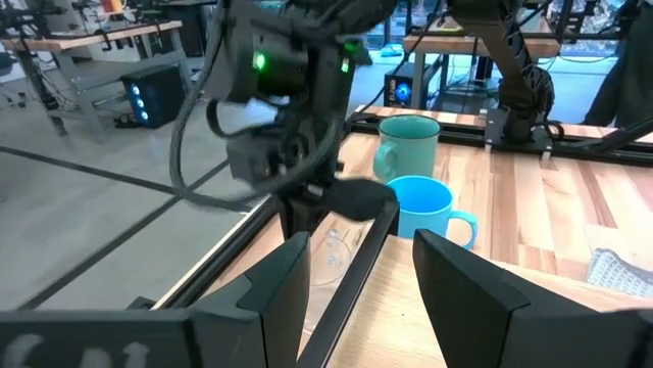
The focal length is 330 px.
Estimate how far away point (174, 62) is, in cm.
337.1
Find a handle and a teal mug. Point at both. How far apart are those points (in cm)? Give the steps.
Handle: pixel (461, 215), depth ≈ 39.4 cm
Teal mug: pixel (404, 141), depth ≈ 54.4 cm
Difference across the image ≈ 11.4 cm
Depth difference = 54.4 - 39.4 = 15.0 cm
Straight-line distance = √(difference across the image² + depth difference²) = √(11.4² + 15.0²) = 18.8 cm
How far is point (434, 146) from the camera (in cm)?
56.4
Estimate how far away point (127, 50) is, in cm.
347.5
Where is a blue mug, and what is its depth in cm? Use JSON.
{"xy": [424, 197], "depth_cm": 44.6}
